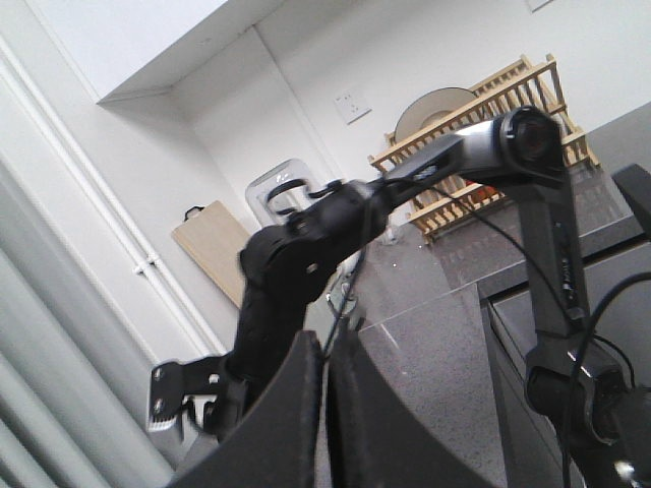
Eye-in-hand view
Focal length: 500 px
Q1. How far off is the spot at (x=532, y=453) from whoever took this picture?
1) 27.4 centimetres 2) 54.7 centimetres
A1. 2

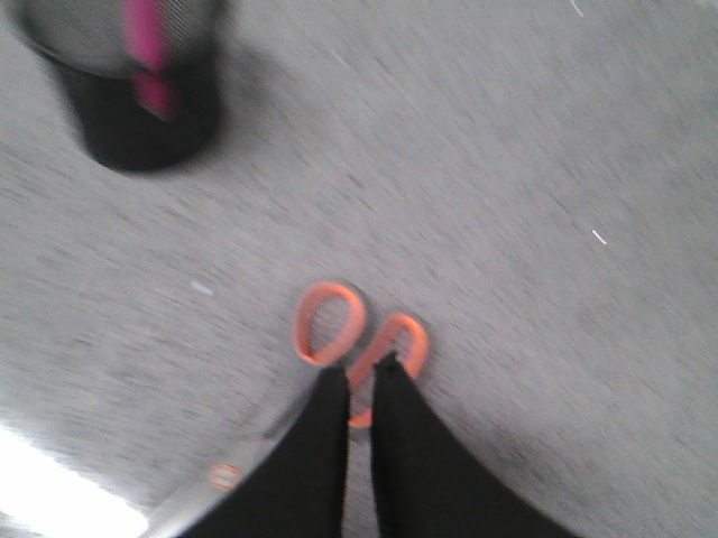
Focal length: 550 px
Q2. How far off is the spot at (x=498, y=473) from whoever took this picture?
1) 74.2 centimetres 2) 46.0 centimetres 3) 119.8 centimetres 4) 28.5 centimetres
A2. 4

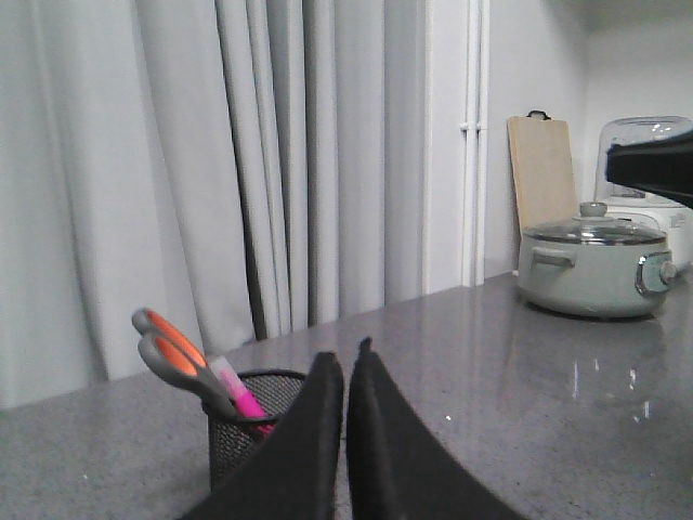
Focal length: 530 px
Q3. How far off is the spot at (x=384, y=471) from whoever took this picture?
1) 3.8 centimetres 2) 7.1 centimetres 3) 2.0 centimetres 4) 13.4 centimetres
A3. 2

